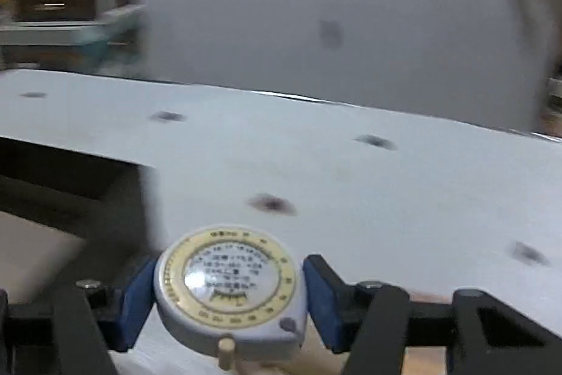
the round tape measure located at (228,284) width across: 4cm
